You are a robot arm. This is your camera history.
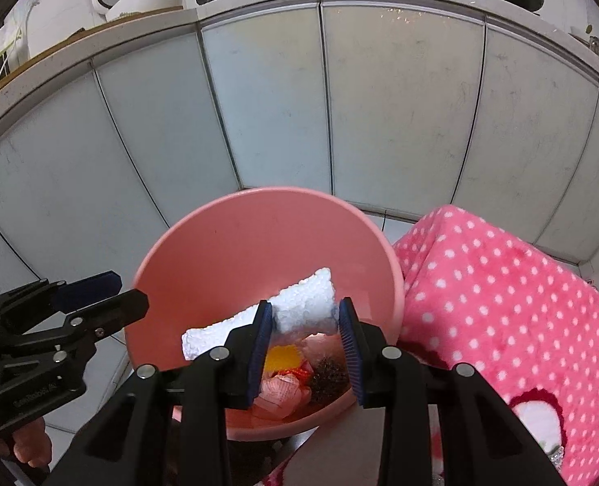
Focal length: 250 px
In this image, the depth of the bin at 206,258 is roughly 26 cm.
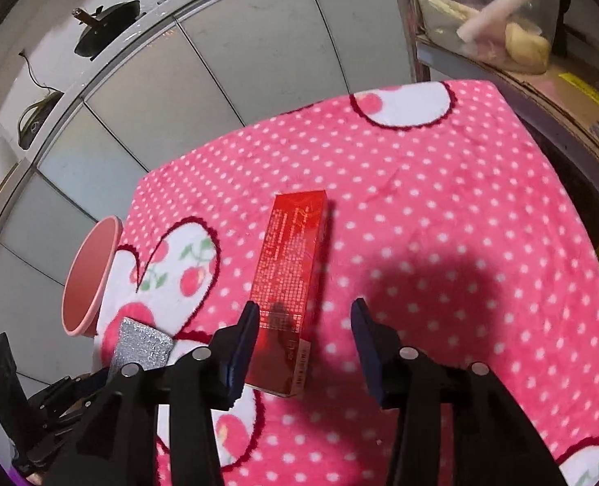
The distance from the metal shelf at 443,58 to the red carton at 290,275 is 36 cm.
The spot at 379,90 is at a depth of 23 cm.
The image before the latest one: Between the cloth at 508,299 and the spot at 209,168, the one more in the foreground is the cloth at 508,299.
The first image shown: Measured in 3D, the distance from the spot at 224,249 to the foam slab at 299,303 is 17 cm.
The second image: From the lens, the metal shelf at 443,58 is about 24 cm away.
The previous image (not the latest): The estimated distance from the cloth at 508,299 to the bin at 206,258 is 29 cm.
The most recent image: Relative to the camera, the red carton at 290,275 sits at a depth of 15 cm.
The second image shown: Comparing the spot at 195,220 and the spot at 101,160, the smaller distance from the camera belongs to the spot at 195,220.
